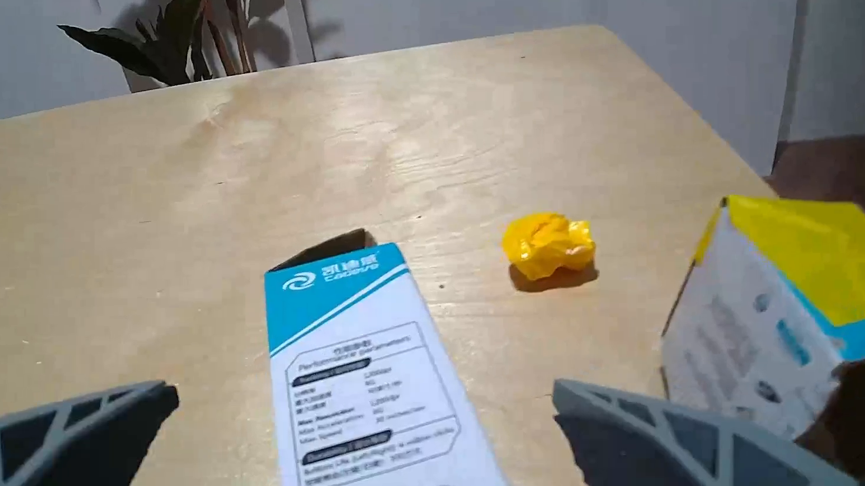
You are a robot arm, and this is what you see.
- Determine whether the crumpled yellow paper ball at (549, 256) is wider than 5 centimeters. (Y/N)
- N
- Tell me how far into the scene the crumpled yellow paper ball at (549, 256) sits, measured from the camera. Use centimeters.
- The depth of the crumpled yellow paper ball at (549, 256) is 21.0 centimeters.
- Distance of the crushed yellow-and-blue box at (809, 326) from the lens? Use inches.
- The crushed yellow-and-blue box at (809, 326) sits 4.1 inches from the camera.
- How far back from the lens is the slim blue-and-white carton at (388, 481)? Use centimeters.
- The distance between the lens and the slim blue-and-white carton at (388, 481) is 11.3 centimeters.
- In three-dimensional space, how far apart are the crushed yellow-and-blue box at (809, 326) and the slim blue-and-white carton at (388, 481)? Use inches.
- Going straight from the crushed yellow-and-blue box at (809, 326) to the slim blue-and-white carton at (388, 481) covers 3.6 inches.
